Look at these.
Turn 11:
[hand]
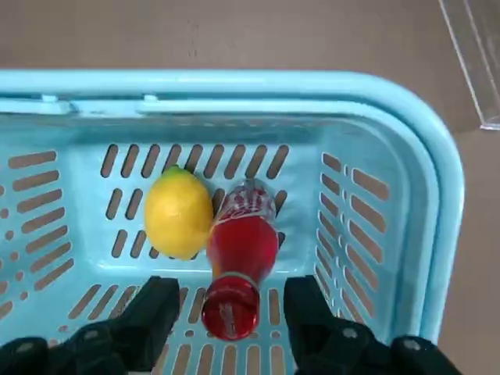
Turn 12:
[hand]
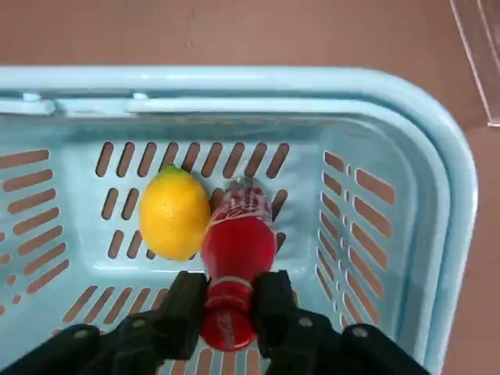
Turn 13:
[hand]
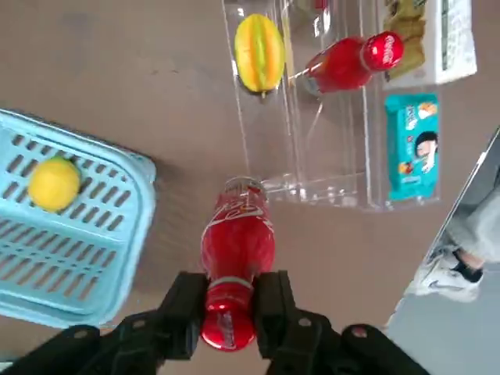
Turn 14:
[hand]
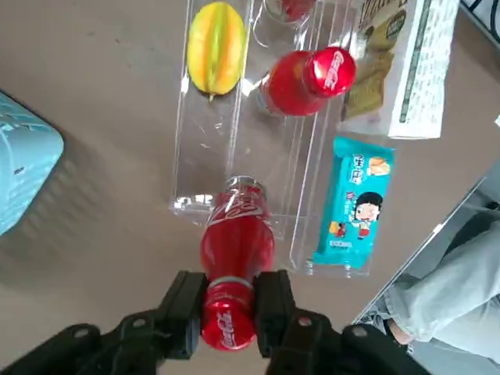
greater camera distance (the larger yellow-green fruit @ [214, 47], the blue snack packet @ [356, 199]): The larger yellow-green fruit
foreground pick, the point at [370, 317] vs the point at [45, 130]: The point at [45, 130]
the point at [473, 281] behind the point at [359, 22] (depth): 39 cm
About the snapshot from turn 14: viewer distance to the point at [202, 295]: 13 cm
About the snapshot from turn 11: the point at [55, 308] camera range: 28 cm
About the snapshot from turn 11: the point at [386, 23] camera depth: 27 cm
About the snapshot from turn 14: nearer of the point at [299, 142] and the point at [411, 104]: The point at [411, 104]
